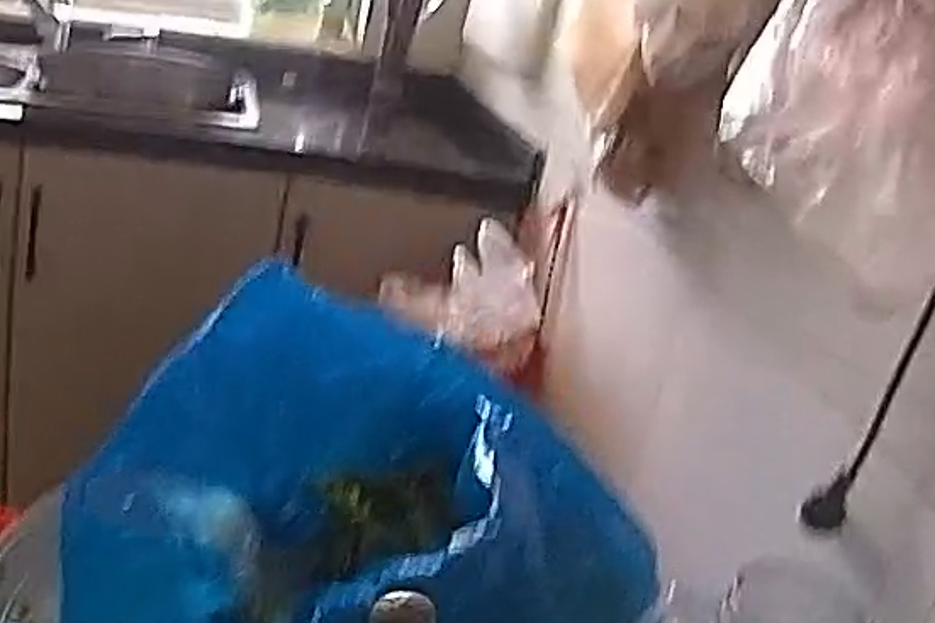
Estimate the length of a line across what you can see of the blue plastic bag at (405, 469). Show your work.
True span ≈ 40.4 cm
Edge pixels: (109, 439), (609, 490)
Apparent span = √((609 - 109)² + (490 - 439)²) = 503 px
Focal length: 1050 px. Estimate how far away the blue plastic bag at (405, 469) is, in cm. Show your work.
Depth = focal length · true span / apparent span = 1050 · 40.4 / 503 = 84.3 cm
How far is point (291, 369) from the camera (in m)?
0.809
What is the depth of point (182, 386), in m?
0.759
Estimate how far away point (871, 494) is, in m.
0.720
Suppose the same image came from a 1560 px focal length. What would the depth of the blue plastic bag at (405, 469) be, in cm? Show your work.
Depth = focal length · true span / apparent span = 1560 · 40.4 / 503 = 125.3 cm
